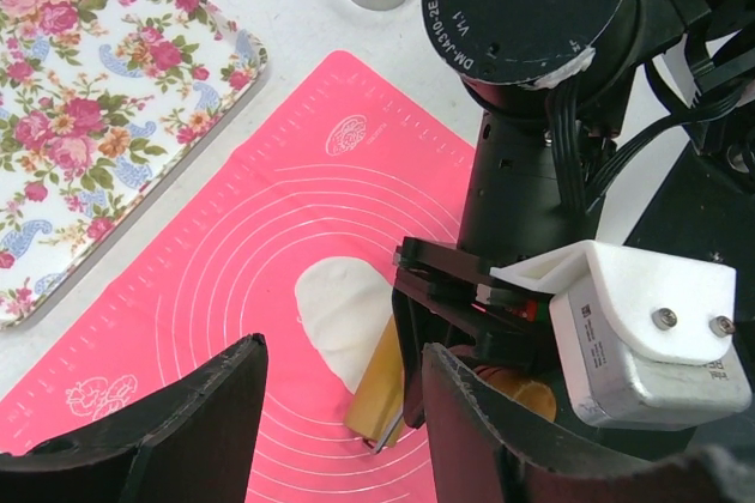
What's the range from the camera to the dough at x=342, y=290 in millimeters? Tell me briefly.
Roughly 399 millimetres.
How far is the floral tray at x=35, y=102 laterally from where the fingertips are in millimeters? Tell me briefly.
Close to 243 millimetres to the left.
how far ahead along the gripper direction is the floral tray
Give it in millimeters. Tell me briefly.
273 millimetres ahead.
